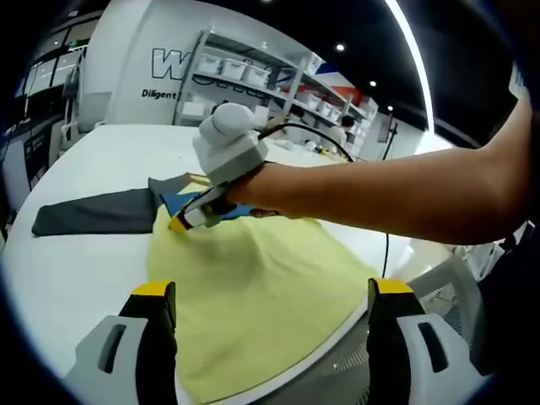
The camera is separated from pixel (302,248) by 317 millimeters.
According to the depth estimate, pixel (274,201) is 179 millimeters from the camera.
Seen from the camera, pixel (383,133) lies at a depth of 1798 millimeters.
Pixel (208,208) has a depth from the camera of 206 millimeters.
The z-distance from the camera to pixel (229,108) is 155 millimeters.
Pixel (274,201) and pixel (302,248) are 170 millimeters apart.
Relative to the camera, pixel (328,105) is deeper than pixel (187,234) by 2690 millimeters.
